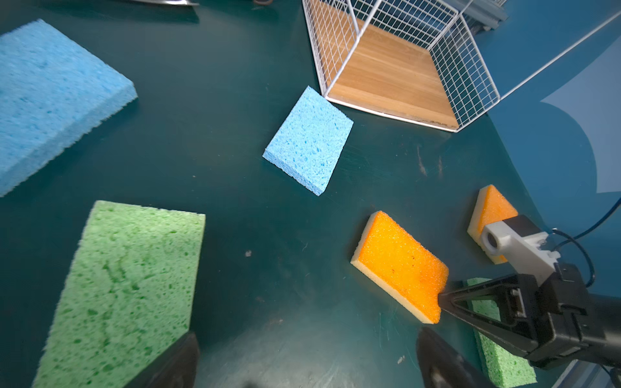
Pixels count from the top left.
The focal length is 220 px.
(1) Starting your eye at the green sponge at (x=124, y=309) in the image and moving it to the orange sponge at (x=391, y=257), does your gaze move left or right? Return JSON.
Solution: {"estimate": "right"}
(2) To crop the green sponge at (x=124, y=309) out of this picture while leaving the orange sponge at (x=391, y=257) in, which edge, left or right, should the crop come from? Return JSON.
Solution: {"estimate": "left"}
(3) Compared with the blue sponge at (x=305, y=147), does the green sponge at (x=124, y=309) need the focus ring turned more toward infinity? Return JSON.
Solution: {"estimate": "no"}
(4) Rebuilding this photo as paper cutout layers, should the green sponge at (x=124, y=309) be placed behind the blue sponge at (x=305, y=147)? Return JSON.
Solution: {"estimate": "no"}
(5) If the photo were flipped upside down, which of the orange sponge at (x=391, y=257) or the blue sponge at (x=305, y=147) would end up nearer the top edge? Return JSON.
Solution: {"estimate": "the orange sponge"}
